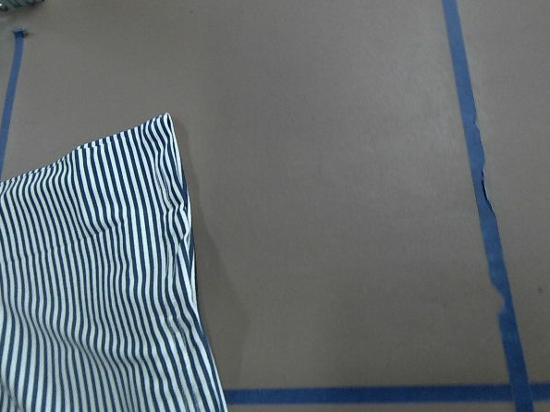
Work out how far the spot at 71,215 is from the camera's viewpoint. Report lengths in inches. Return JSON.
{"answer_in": 13.8}

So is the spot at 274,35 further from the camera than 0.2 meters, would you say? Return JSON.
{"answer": true}

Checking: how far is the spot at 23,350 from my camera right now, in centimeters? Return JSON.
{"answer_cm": 32.4}

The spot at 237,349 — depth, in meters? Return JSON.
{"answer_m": 0.291}

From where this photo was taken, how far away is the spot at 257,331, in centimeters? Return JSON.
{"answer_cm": 29.1}

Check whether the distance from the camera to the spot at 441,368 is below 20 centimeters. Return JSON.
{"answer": false}

